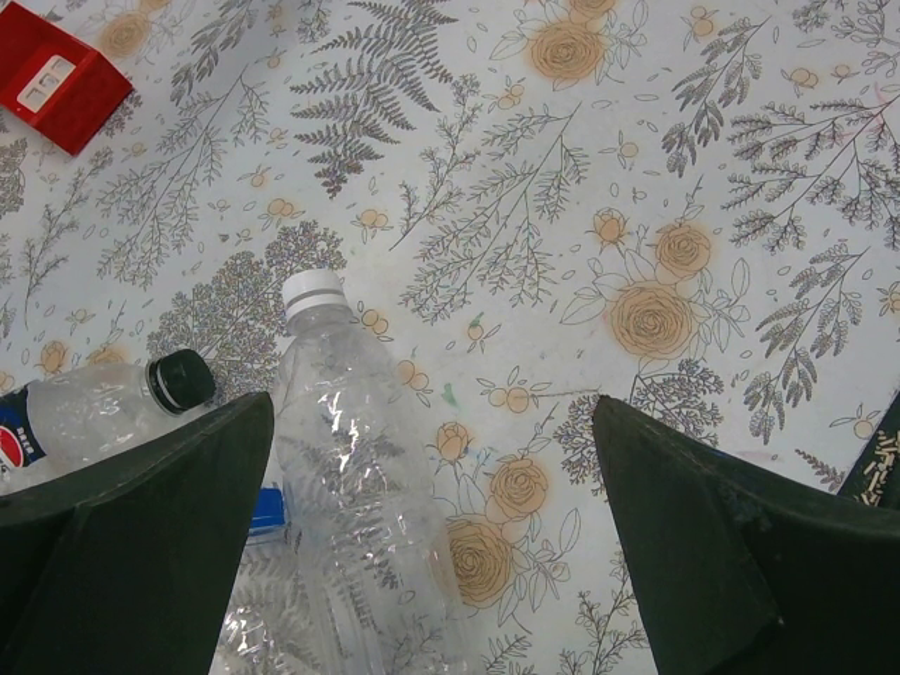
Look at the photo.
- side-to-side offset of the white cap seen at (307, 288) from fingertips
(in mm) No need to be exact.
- 62 mm to the left
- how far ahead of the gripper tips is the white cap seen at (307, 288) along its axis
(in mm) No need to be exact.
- 105 mm
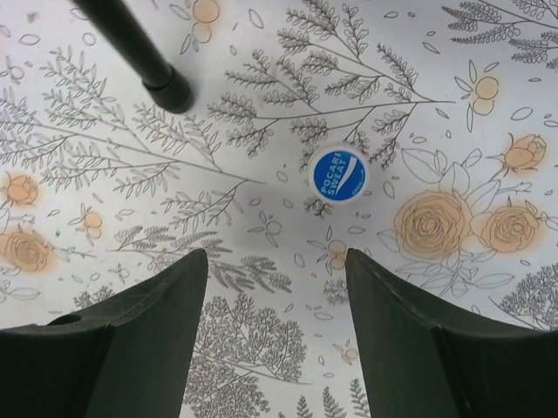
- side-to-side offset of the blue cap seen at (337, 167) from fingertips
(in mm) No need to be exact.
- 29 mm to the right
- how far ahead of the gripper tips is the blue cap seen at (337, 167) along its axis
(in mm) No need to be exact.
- 41 mm
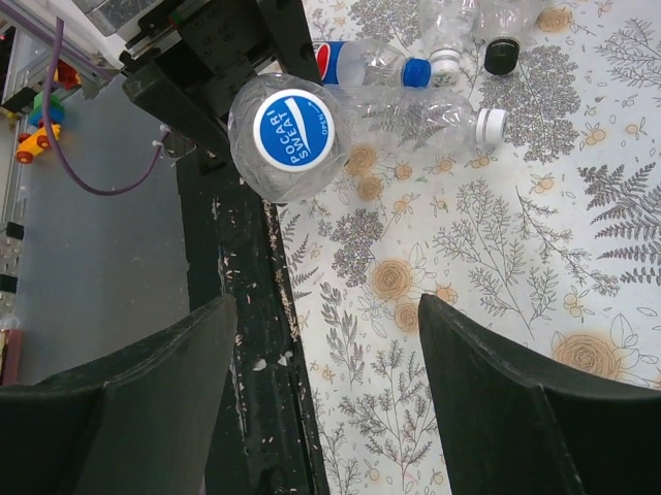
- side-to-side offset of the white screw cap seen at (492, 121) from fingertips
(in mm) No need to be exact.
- 140 mm to the right
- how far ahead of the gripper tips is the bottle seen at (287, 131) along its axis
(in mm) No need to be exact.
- 43 mm
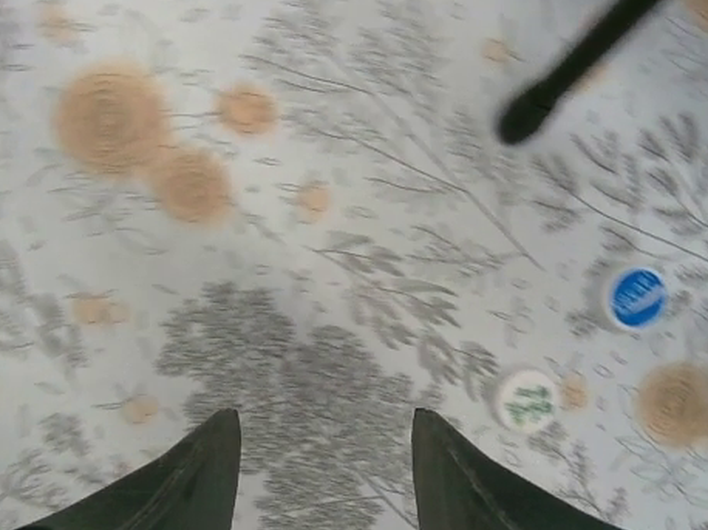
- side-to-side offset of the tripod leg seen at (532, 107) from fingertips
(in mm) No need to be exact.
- 78 mm to the right
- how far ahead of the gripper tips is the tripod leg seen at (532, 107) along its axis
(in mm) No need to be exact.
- 139 mm
